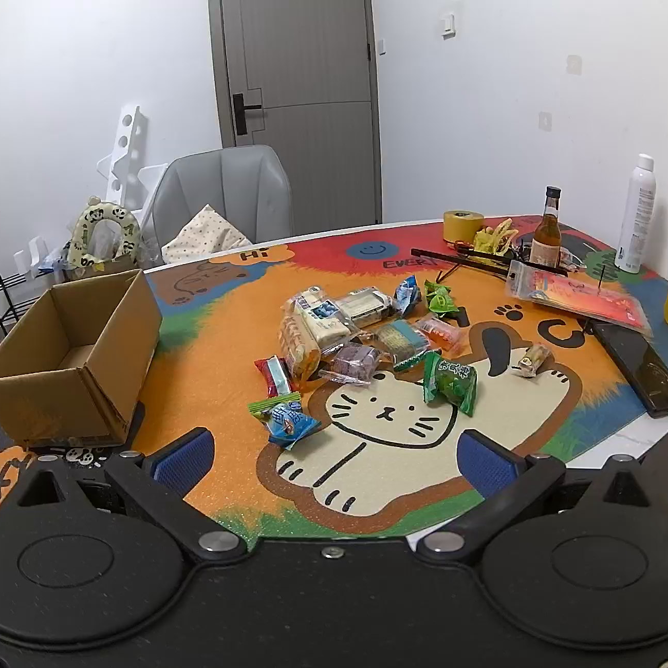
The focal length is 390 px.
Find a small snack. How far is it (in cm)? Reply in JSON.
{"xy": [354, 365], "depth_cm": 37.9}
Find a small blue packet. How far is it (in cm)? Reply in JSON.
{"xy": [408, 295], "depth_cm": 48.7}
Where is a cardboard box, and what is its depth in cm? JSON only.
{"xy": [69, 372], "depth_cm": 26.7}
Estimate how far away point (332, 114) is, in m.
1.887
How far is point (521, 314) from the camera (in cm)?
48.0
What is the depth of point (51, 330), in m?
0.419
